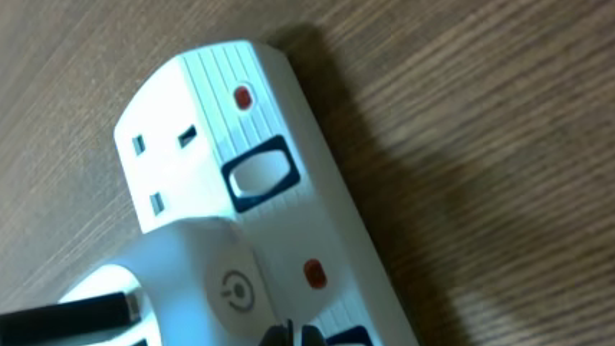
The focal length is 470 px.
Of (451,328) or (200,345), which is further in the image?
(451,328)

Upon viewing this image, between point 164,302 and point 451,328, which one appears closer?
point 164,302

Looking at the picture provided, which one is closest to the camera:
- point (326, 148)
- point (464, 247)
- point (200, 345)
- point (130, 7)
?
point (200, 345)

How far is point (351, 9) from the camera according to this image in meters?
0.137

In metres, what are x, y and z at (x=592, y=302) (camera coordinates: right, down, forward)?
(0.061, 0.028, 0.100)

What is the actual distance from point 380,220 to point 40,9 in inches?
9.32

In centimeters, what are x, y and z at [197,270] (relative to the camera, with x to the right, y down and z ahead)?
(-2.4, 2.1, 9.9)

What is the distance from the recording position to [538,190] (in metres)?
0.107

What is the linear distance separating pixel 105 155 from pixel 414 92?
0.494 ft

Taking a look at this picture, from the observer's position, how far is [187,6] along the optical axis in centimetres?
18.1

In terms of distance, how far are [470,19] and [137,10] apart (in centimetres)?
14.6

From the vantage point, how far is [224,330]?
0.313ft

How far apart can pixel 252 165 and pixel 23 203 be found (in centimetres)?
20.0

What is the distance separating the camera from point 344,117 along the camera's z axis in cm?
13.8

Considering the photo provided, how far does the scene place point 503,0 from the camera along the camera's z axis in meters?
0.112

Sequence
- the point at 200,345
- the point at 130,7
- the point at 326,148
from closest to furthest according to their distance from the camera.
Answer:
the point at 200,345
the point at 326,148
the point at 130,7

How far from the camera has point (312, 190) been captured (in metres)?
0.124

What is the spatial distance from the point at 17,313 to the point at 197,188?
6.1cm

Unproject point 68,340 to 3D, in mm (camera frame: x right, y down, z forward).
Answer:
(-48, 33, 90)

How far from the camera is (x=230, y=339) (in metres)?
0.095

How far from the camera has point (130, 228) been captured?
199mm

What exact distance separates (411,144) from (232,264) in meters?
0.057
